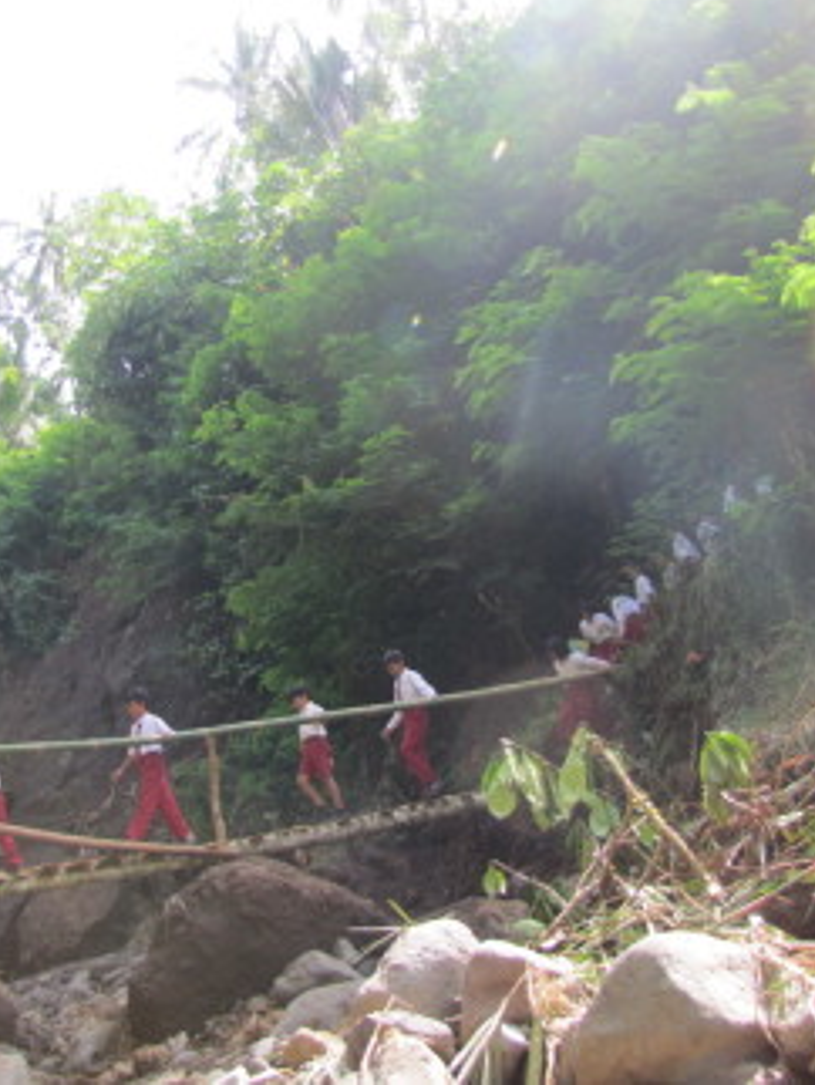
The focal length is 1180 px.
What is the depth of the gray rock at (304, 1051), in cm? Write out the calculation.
Opposite edges: (273, 1060), (337, 1039)
Physical size ≈ 18.8 cm
Size in pixels = √((337 − 273)² + (1060 − 1039)²) = 67 px
Distance from the camera = focal length × physical size ÷ size in pixels = 1180 × 18.8 ÷ 67 = 331.1 cm
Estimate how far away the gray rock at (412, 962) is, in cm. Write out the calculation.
Opposite edges: (361, 1006), (479, 940)
Physical size ≈ 38.7 cm
Size in pixels = √((479 − 361)² + (1006 − 940)²) = 135 px
Distance from the camera = focal length × physical size ÷ size in pixels = 1180 × 38.7 ÷ 135 = 338.3 cm
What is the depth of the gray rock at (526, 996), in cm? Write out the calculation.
Opposite edges: (460, 990), (579, 990)
Physical size ≈ 28.7 cm
Size in pixels = 579 − 460 = 119 px
Distance from the camera = focal length × physical size ÷ size in pixels = 1180 × 28.7 ÷ 119 = 284.6 cm
